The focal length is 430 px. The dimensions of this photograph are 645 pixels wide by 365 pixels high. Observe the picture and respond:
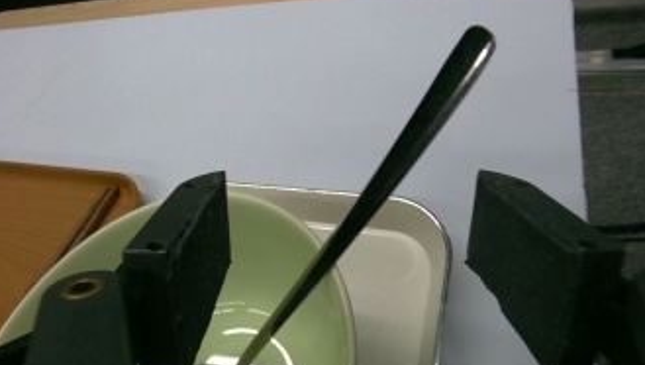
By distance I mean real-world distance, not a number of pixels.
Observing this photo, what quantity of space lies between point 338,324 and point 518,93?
178 millimetres

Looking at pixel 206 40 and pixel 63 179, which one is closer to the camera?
pixel 63 179

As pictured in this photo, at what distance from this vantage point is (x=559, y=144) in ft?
0.69

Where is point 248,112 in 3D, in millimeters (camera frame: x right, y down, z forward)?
(-51, -48, 291)

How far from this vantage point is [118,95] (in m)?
0.35

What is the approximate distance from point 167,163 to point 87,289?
222 millimetres

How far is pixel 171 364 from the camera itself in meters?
0.07

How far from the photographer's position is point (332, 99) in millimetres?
276

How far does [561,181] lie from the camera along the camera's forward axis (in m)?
0.20

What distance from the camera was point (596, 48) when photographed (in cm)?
110.0

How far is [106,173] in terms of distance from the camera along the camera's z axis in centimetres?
26.8

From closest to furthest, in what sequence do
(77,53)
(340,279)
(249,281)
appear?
(340,279) < (249,281) < (77,53)

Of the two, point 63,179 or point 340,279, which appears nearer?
point 340,279

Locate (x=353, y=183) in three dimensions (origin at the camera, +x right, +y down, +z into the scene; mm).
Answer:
(17, 0, 226)

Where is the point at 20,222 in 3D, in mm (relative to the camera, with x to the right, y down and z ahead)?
(-198, 26, 274)

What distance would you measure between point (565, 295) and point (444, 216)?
0.13 meters

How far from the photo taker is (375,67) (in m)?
0.28

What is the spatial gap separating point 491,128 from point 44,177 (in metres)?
0.30

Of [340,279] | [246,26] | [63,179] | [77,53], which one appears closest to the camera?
[340,279]

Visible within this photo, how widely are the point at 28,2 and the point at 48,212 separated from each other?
4.474 feet

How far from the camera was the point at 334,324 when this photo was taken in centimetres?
13.4

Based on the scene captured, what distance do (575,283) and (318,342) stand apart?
10.7 cm
